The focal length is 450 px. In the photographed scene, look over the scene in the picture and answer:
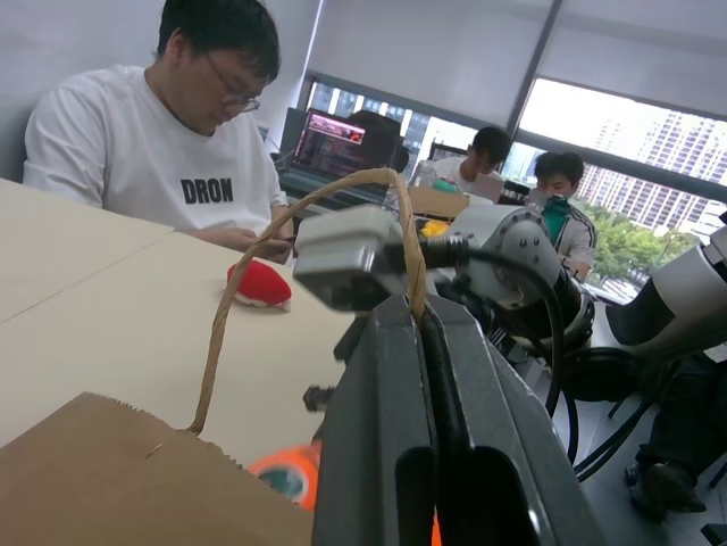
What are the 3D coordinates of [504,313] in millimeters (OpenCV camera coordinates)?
(90, 25, 284)

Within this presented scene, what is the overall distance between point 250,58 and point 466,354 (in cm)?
85.6

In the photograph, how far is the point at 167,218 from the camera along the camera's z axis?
2.800 ft

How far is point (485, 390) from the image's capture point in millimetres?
64

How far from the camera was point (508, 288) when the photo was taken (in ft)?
0.89

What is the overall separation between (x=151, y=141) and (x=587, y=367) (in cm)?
80.3

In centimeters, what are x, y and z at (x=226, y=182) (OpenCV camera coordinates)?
(-28.9, -19.4, 93.9)

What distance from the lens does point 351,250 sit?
17.1 cm

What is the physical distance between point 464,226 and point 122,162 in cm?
72.0

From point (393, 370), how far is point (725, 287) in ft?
1.06

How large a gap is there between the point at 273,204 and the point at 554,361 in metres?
0.86

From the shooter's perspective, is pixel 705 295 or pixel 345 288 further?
pixel 705 295

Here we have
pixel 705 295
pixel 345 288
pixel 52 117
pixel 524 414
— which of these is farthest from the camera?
pixel 52 117

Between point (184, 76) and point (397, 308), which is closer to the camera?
point (397, 308)

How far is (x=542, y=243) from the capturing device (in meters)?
0.28

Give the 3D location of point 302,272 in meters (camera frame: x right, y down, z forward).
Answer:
(-0.024, -0.001, 0.177)

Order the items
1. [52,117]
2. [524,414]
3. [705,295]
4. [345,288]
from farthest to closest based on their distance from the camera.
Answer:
[52,117] > [705,295] > [345,288] > [524,414]

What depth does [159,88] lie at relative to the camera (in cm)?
83.4

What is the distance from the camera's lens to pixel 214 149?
908mm

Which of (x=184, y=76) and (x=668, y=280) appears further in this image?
(x=184, y=76)

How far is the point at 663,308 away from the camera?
1.037ft

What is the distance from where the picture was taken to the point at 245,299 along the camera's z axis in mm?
493

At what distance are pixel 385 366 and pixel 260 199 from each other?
0.99 meters
